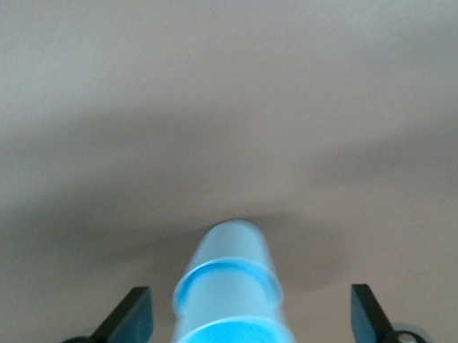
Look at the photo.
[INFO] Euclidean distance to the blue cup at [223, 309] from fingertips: 4.5cm.
